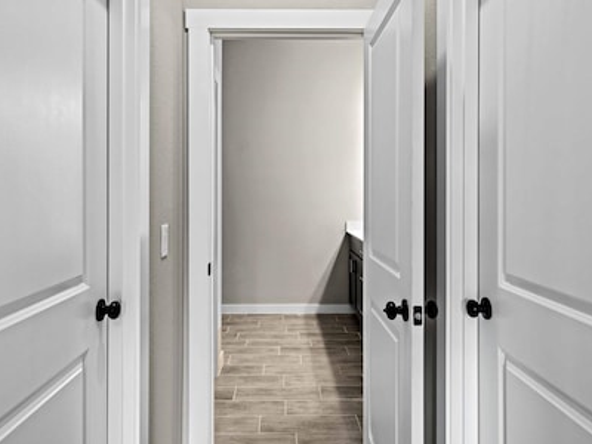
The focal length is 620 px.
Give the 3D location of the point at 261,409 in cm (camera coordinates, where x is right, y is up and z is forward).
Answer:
(-19, -102, 342)

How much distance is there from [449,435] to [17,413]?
1.19m

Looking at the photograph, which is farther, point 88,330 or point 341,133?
point 341,133

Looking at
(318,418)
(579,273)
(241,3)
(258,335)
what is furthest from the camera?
(258,335)

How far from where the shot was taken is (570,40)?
1249 millimetres

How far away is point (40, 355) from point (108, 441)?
590 mm

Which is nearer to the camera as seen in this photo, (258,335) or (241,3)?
(241,3)

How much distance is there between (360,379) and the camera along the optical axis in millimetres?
3941

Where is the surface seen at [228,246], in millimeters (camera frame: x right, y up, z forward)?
(-645, -230, 5912)

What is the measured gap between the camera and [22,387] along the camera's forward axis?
4.01ft

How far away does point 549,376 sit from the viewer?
1.37m

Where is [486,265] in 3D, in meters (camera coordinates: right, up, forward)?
(0.53, -0.12, 1.74)

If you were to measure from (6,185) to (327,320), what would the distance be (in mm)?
4724

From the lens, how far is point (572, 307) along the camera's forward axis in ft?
4.21

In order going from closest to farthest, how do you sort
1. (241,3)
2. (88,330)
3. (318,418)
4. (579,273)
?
(579,273) < (88,330) < (241,3) < (318,418)

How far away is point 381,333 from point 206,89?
1.24m

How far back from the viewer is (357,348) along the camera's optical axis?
4.70m

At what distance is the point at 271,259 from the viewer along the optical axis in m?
5.94

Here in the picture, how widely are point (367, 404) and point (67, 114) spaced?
1752 mm

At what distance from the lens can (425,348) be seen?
6.78ft

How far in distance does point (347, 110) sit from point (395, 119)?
4.09 metres

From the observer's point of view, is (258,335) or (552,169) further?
(258,335)

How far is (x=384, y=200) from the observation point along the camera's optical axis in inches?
84.3
